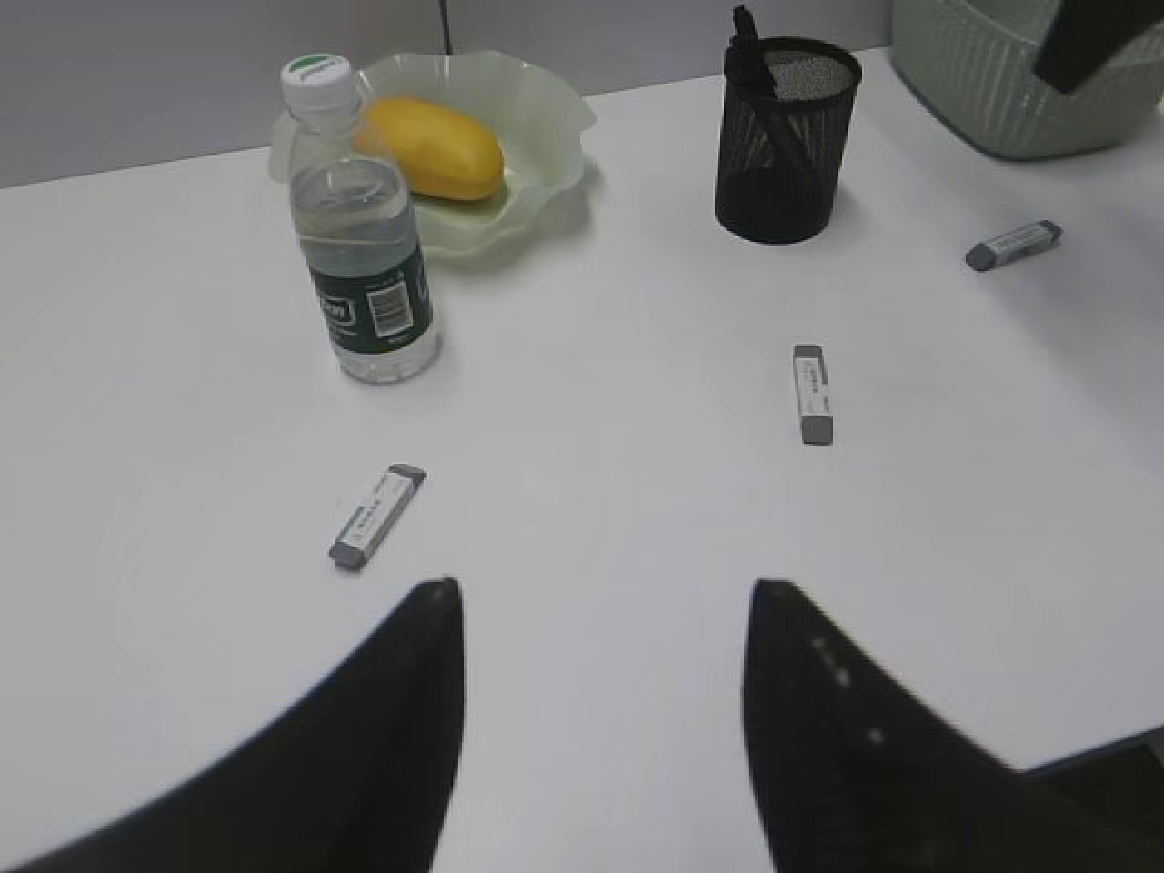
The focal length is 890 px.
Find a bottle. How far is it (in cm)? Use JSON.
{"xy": [353, 217], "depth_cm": 43.0}
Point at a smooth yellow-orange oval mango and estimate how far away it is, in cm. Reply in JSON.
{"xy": [446, 153], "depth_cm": 58.6}
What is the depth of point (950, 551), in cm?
42.1
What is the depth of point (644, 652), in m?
0.388
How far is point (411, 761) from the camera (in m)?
0.093
